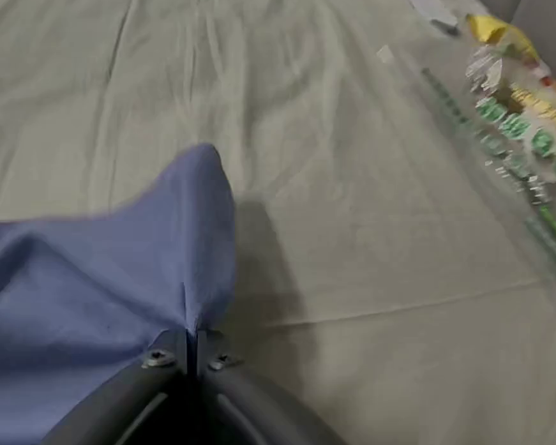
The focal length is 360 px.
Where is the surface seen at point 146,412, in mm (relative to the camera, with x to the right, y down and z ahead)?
(-26, 42, 68)

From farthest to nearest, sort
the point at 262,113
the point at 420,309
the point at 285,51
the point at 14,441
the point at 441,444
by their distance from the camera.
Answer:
the point at 285,51
the point at 262,113
the point at 420,309
the point at 441,444
the point at 14,441

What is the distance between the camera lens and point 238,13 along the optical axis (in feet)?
1.100

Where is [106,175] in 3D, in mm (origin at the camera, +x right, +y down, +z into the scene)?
(-102, -27, 198)

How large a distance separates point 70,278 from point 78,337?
31 millimetres

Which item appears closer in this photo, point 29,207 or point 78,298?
point 78,298

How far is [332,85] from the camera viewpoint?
294mm

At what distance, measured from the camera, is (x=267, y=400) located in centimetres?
7.4

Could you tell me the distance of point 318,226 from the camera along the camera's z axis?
0.706 feet

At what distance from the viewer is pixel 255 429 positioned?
0.068 metres

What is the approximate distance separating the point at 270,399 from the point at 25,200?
0.603 feet

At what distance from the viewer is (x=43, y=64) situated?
0.778ft

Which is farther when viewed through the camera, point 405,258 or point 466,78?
point 466,78

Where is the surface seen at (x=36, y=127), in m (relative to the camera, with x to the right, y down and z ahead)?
(-0.164, -0.063, 0.203)

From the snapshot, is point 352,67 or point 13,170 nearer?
point 13,170

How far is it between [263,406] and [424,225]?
195 millimetres

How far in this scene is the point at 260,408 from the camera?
7.1 centimetres

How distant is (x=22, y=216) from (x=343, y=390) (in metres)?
0.196

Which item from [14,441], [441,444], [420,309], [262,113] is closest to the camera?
[14,441]

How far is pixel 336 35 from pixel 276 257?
0.879 feet

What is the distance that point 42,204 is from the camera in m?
0.177

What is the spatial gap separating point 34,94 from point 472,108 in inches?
14.99

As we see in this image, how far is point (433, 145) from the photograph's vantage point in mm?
281
